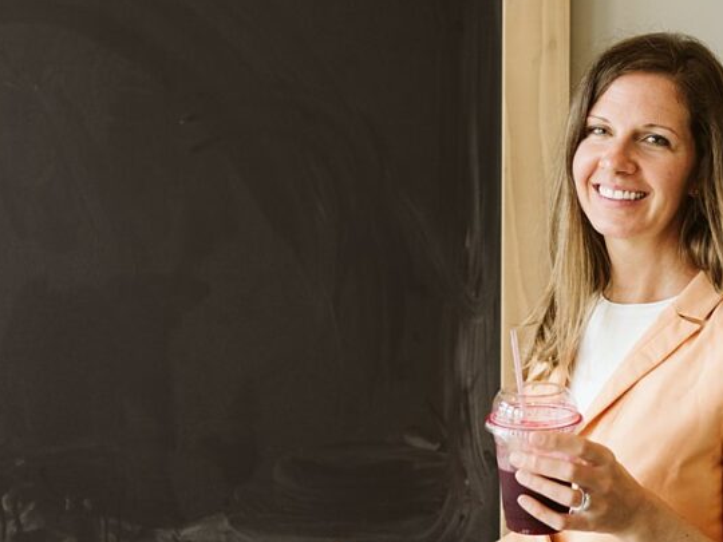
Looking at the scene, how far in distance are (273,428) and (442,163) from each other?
20.5 inches

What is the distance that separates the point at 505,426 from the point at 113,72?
2.87ft

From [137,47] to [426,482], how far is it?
86cm

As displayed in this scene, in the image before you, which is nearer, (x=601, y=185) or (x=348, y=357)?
(x=601, y=185)

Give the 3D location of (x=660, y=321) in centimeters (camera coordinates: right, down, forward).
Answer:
(39, 7, 121)

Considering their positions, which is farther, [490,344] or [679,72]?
[490,344]

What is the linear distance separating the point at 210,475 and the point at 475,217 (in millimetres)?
612

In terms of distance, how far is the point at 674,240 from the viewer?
128 centimetres

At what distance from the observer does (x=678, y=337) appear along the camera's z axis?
46.8 inches

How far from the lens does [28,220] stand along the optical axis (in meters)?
1.48

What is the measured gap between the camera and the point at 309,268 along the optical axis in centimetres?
151

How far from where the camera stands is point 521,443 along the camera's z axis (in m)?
1.01

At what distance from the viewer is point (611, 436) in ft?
3.91

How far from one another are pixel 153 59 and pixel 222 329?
45cm

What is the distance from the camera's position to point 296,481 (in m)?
1.51

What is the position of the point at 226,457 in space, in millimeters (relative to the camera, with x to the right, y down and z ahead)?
(-222, 306, 1500)

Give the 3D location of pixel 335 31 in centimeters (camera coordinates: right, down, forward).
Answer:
(-4, -39, 152)

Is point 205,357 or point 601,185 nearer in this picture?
point 601,185

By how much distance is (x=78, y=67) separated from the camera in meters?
1.48

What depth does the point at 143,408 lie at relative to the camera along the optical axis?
1487 mm

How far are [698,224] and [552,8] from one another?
1.54ft
